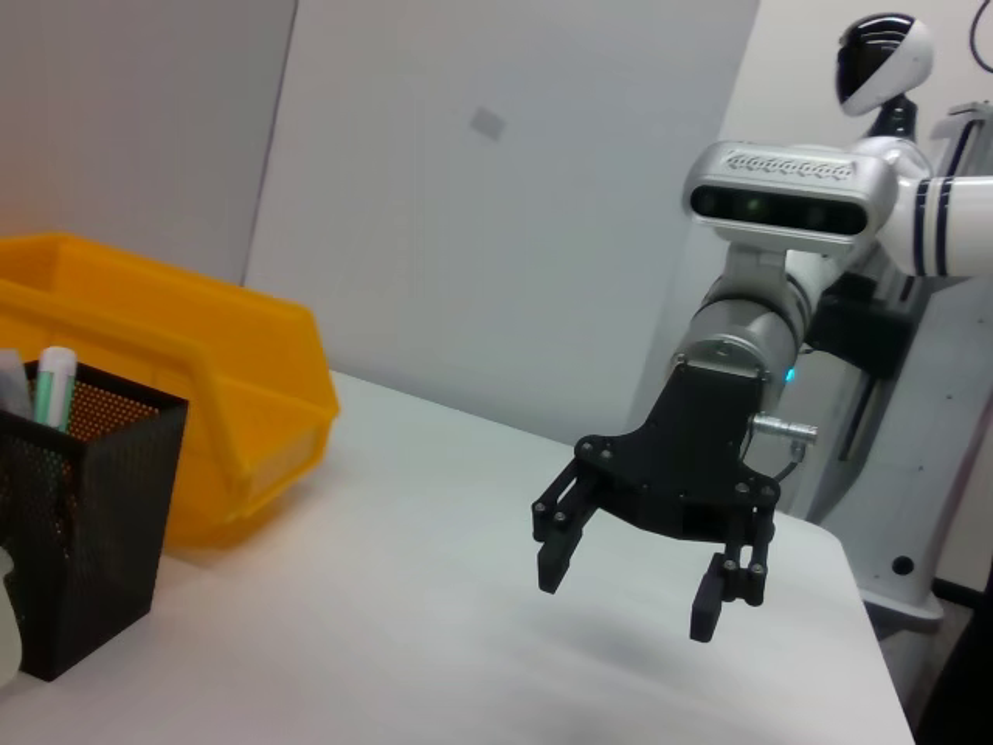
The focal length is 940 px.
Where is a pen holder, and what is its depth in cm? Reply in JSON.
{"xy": [84, 489], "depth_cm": 36.9}
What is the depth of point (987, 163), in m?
2.137
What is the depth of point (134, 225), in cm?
72.2
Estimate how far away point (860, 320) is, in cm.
197.1
